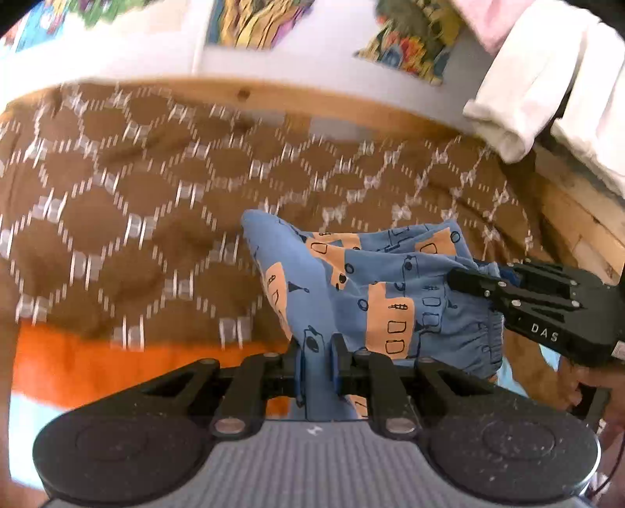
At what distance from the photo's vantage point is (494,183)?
1.437ft

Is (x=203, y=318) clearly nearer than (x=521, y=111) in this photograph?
Yes

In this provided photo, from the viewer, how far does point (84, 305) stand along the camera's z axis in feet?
0.622

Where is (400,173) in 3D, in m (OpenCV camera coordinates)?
(0.150, -0.179, 0.496)

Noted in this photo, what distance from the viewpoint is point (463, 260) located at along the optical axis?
0.219m

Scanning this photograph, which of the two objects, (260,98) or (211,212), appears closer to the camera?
(211,212)

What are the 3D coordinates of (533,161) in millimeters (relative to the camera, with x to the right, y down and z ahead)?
(458, -234, 460)

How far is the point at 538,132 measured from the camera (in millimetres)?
321

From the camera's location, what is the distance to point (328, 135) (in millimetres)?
507

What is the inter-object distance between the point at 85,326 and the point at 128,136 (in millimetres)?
239

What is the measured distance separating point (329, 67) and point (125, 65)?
406 mm

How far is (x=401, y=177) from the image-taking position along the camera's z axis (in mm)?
493

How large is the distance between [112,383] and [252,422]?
190 mm

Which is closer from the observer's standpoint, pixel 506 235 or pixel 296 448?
pixel 296 448

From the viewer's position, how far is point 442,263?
222 millimetres

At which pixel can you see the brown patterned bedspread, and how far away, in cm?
(116, 203), 23.3 cm

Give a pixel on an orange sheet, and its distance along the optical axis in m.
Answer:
(98, 359), 0.178 m

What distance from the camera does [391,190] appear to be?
1.528 feet

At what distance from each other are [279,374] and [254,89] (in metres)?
0.485
